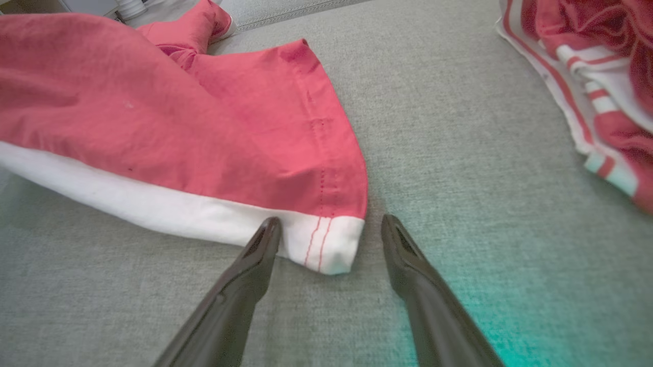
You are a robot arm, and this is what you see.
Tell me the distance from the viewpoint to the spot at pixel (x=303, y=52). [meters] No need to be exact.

0.15

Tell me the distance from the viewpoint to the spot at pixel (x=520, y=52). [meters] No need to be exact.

0.14

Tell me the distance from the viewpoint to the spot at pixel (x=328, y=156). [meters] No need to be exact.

0.11

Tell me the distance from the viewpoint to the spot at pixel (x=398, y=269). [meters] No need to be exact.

0.08

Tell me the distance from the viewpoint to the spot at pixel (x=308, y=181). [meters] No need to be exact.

0.11

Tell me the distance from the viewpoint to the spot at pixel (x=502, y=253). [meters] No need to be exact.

0.08

